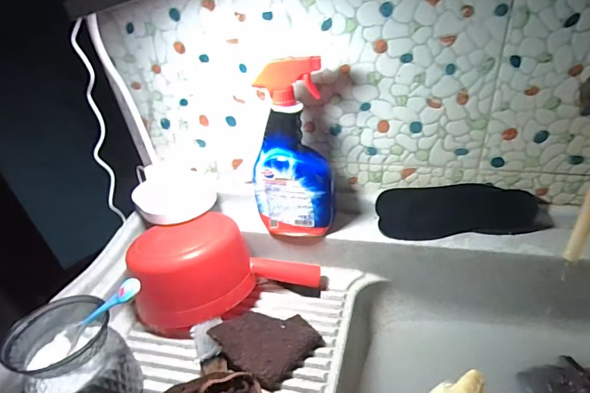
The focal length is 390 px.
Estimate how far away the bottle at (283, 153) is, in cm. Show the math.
Opposite edges: (281, 58), (297, 237)
Real span ~ 26.3 cm
Apparent span = sqrt((297 - 281)**2 + (237 - 58)**2) = 180 px
Depth = focal length * real span / apparent span = 390 * 26.3 / 180 = 57.0 cm
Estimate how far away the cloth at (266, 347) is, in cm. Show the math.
Opposite edges: (214, 326), (277, 390)
Real span ~ 12.4 cm
Apparent span = sqrt((277 - 214)**2 + (390 - 326)**2) = 90 px
Depth = focal length * real span / apparent span = 390 * 12.4 / 90 = 53.7 cm
